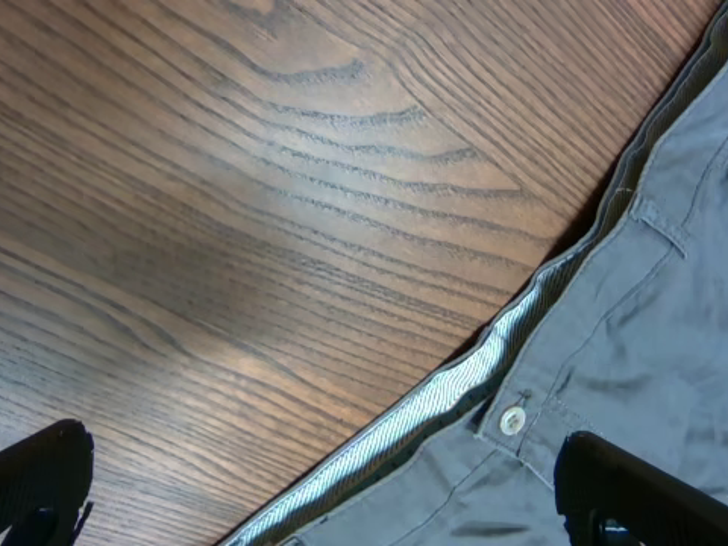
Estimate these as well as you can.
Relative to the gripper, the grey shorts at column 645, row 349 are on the right.
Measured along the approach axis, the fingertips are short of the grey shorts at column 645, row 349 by 155 millimeters.
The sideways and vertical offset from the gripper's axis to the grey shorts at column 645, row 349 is 177 millimeters to the right and 84 millimeters down.
